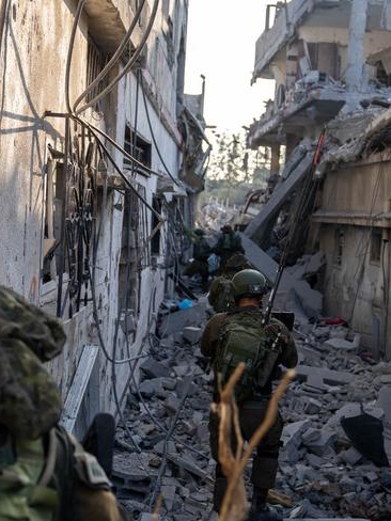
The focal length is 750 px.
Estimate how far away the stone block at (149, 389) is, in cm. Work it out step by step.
Edge pixels: (138, 389), (164, 389)
True span ≈ 32.5 cm
Apparent span = 164 - 138 = 26 px
Depth = focal length * true span / apparent span = 750 * 32.5 / 26 = 937.5 cm
